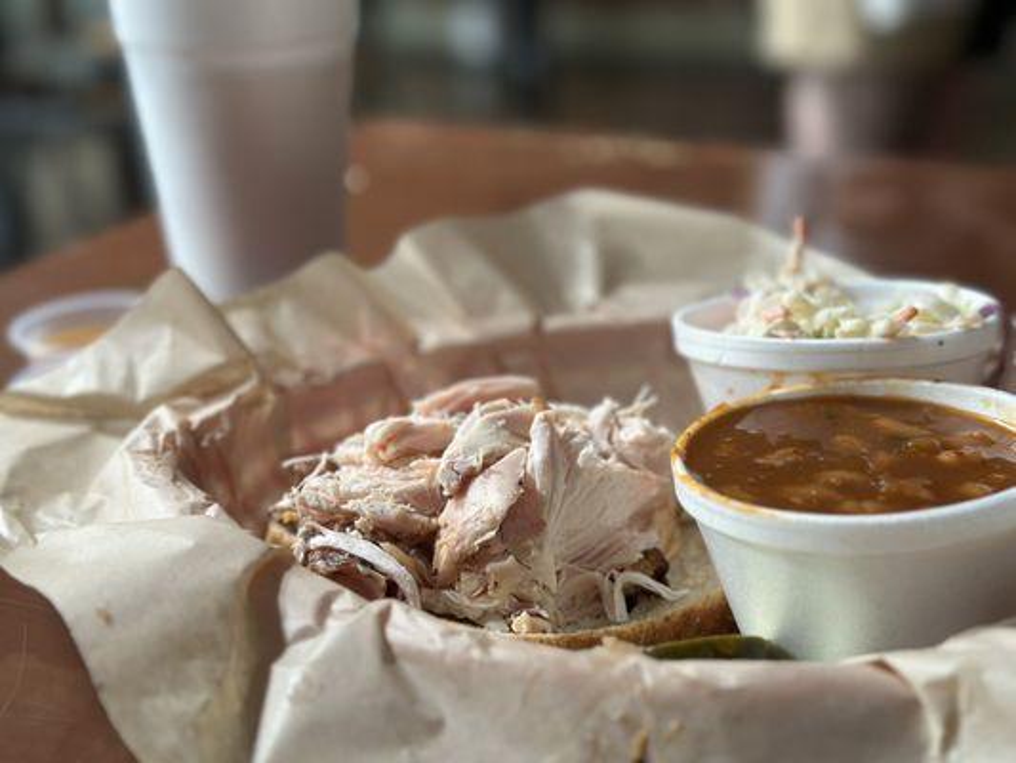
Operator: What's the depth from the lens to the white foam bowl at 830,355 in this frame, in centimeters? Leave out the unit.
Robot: 55.1
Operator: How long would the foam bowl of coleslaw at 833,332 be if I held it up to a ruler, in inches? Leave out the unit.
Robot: 3.7
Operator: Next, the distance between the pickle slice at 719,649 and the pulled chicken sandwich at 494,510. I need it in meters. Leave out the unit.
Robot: 0.073
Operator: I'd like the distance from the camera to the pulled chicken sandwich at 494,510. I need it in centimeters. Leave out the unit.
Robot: 49.2
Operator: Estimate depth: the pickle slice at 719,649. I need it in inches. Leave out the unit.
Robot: 17.7
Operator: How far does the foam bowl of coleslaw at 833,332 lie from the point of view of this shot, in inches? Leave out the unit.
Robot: 22.1
